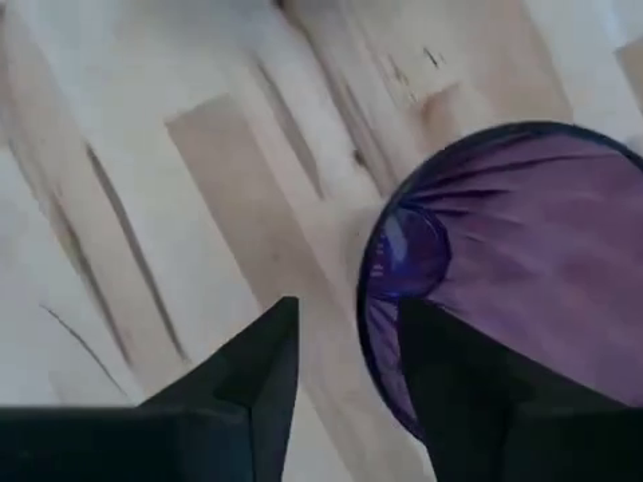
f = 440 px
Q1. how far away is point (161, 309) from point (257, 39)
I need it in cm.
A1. ~17 cm.

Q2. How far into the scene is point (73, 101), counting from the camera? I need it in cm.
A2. ~25 cm.

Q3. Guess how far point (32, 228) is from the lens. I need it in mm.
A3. ~254 mm.

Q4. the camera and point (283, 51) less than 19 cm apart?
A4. No.

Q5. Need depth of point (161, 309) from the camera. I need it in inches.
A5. ~10 in.

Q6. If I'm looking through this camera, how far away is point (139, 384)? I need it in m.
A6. ~0.26 m.

